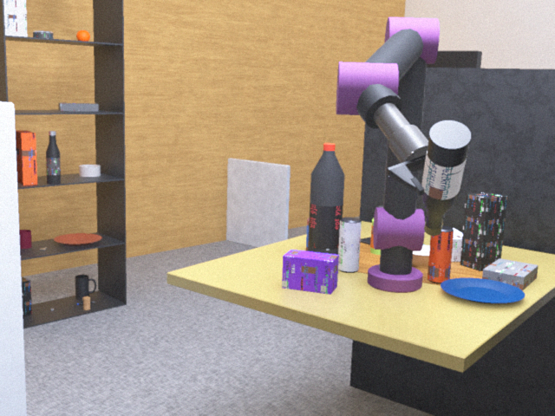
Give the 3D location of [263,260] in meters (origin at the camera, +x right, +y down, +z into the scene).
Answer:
(-0.038, 0.139, 1.736)

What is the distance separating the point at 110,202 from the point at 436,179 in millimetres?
2479

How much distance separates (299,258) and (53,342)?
5.519 feet

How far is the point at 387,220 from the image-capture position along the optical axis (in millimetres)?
1488

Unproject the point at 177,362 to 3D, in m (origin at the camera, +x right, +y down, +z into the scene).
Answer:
(-0.398, 0.615, 2.605)

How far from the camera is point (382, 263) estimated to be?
152.9cm

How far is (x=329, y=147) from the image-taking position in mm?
1683

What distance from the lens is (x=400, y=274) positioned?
59.55 inches

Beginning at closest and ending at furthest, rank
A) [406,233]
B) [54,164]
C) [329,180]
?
[406,233], [329,180], [54,164]

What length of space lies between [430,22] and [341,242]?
56.0cm

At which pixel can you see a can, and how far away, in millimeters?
(349, 244), 1624 millimeters

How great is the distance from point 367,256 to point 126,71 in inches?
101.07

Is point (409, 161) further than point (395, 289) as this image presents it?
No

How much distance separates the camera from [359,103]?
1182 mm

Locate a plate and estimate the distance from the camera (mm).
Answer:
[482,290], 1520 mm

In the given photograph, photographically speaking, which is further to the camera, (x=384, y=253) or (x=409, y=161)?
(x=384, y=253)

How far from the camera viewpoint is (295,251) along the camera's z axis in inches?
60.15

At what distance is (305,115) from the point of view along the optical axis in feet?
16.455

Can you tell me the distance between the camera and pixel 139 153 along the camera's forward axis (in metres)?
4.047
